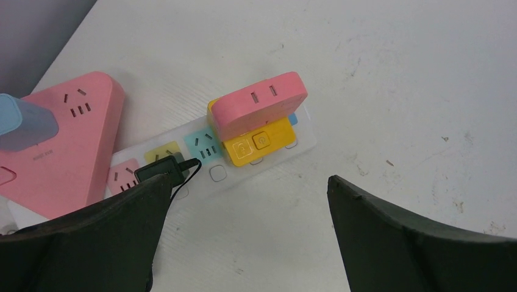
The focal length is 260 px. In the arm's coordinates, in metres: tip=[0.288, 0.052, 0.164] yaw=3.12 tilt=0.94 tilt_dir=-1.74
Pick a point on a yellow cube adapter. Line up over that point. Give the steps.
Yellow cube adapter: at (255, 144)
Where the gripper would land: (228, 170)
Error right in the picture ≈ 0.016 m
Error up in the picture ≈ 0.024 m
Picture right, in the arm's axes = (cos(yaw), sin(yaw)) = (cos(3.12), sin(3.12)) = (-1.000, 0.022)
Picture up, in the arm's axes = (-sin(yaw), cos(yaw)) = (-0.022, -1.000)
Move = error right × picture right + error up × picture up = 0.016 × (-1.000, 0.022) + 0.024 × (-0.022, -1.000) = (-0.017, -0.024) m
New position = tip + move = (0.288, 0.052) + (-0.017, -0.024) = (0.271, 0.028) m
Distance to move = √((-0.017)² + (-0.024)²) = 0.029 m
Lined up before moving (within 0.02 m)? 0.029 ≥ 0.02, so no
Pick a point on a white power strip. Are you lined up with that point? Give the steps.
White power strip: at (219, 176)
Where the gripper would land: (228, 170)
Error right in the picture ≈ -0.009 m
Error up in the picture ≈ -0.005 m
Picture right, in the arm's axes = (cos(yaw), sin(yaw)) = (cos(3.12), sin(3.12)) = (-1.000, 0.022)
Picture up, in the arm's axes = (-sin(yaw), cos(yaw)) = (-0.022, -1.000)
Move = error right × picture right + error up × picture up = -0.009 × (-1.000, 0.022) + (-0.005) × (-0.022, -1.000) = (0.009, 0.005) m
New position = tip + move = (0.288, 0.052) + (0.009, 0.005) = (0.297, 0.057) m
Distance to move = √(0.009² + 0.005²) = 0.010 m
Lined up (within 0.02 m)? 0.010 < 0.02, so yes
